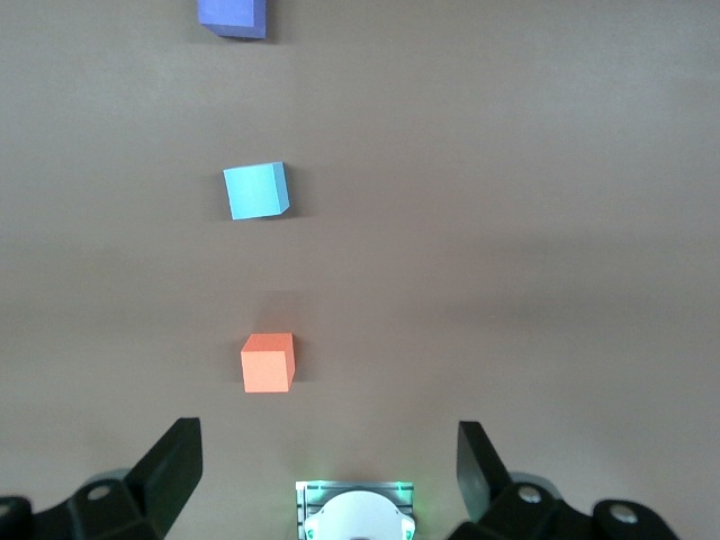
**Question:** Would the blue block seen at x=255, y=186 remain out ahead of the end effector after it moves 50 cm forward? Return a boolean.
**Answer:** false

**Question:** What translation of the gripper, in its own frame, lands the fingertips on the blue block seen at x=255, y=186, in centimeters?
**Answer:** left by 11.2, then up by 11.9, then forward by 37.0

